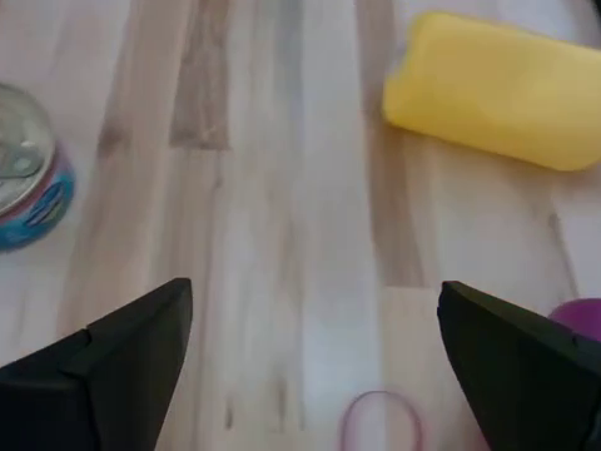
[request] Depth ordering question: the spot at (549, 301) in front of the spot at (418, 391) relative to the camera?
[1] Yes [2] No
[reply] [2] No
[request] distance from camera to the spot at (70, 93)?
[1] 26.4 cm [2] 53.9 cm
[reply] [1] 26.4 cm
[request] I'd like the distance from the camera to the spot at (495, 234).
[1] 17.6 cm [2] 27.1 cm
[reply] [2] 27.1 cm
